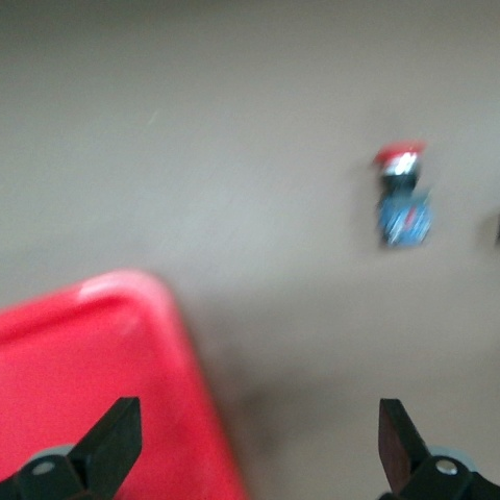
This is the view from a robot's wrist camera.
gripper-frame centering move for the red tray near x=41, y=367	16.9cm to the left and 3.1cm down
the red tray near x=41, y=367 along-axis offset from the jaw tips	12.6cm
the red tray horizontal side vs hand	Left
